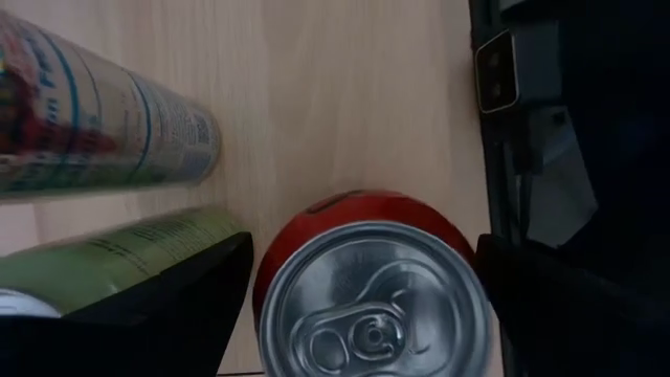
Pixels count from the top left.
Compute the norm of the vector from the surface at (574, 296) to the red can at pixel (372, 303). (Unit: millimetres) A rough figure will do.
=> roughly 43mm
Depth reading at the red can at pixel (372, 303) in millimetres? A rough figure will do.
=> roughly 85mm
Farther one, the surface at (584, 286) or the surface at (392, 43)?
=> the surface at (392, 43)
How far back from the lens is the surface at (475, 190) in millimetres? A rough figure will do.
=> roughly 244mm
